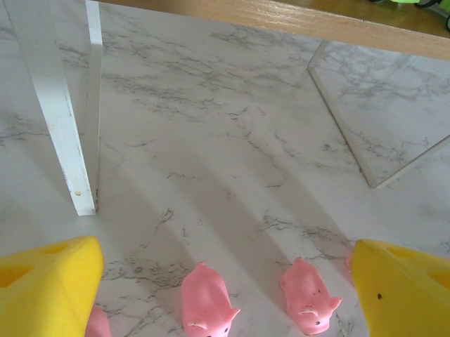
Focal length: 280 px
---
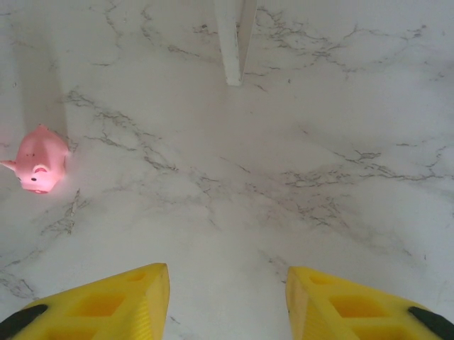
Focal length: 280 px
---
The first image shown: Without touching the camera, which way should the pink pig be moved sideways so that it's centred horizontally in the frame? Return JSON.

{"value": "left"}

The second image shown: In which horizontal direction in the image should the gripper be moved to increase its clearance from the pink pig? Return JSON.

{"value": "right"}

